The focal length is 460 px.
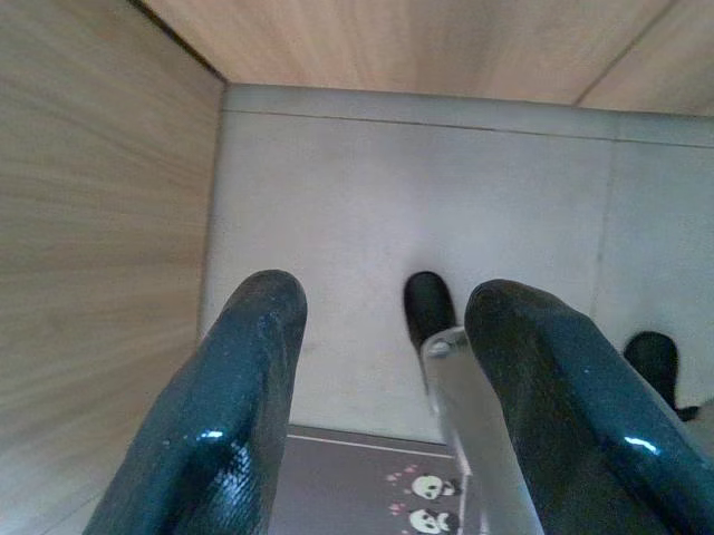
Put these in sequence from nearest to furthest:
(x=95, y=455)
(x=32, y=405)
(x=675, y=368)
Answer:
(x=32, y=405)
(x=95, y=455)
(x=675, y=368)

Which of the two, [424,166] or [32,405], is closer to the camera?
[32,405]

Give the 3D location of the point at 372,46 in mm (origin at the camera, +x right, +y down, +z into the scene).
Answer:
(12, -236, 486)

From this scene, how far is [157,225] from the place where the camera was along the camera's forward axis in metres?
0.557

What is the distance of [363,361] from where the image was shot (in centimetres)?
67.1

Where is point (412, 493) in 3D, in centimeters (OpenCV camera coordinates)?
(7.5, 33.4, 65.9)

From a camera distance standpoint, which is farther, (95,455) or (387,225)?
(387,225)

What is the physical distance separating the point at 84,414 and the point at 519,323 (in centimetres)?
52.8

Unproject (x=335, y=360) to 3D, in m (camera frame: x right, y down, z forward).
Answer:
(-0.038, 0.142, 0.675)

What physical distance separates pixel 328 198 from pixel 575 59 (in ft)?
1.171

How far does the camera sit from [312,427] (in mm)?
686

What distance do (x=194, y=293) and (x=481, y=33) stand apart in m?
0.507

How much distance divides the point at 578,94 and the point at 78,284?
1.952 feet

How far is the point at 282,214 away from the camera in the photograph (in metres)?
0.677

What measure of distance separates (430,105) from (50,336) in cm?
53.7

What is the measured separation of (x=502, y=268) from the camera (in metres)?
0.645

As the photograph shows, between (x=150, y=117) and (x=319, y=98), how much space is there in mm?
246

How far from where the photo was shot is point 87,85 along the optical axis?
416 millimetres

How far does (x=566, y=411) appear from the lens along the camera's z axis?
62 millimetres

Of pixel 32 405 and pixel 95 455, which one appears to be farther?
pixel 95 455

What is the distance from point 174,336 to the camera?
63.2 centimetres

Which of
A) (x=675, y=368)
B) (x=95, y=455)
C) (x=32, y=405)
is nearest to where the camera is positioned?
(x=32, y=405)

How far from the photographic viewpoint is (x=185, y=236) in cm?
62.2
